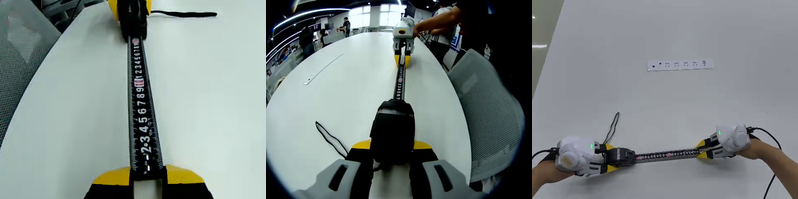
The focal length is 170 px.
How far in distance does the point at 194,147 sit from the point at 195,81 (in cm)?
8.2

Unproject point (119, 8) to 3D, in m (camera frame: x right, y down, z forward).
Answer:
(-0.024, -0.146, 0.241)

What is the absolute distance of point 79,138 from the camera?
16.6cm

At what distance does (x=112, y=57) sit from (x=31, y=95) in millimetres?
150

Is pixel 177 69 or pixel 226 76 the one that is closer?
pixel 226 76

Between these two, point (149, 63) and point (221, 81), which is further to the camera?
point (149, 63)

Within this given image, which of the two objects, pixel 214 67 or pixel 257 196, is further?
pixel 214 67

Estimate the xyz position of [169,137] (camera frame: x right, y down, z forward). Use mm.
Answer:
(32, 35, 144)

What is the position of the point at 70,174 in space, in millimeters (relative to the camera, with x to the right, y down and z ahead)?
(-60, 71, 140)

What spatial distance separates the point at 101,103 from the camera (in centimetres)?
19.2

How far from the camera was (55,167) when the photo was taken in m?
0.148

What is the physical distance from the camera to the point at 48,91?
0.774ft

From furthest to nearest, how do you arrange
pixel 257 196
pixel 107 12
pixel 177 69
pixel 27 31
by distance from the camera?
pixel 107 12
pixel 27 31
pixel 177 69
pixel 257 196

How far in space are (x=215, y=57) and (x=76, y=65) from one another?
216 millimetres

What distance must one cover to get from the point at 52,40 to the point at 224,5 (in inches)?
18.11

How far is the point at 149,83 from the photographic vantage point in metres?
0.185

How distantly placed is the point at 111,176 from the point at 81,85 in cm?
15.9

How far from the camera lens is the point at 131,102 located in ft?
0.553

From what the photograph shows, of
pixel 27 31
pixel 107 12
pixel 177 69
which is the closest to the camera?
pixel 177 69

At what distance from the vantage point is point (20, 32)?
1.001 ft

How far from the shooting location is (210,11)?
0.308 metres

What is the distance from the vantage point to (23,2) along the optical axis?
30.6 centimetres
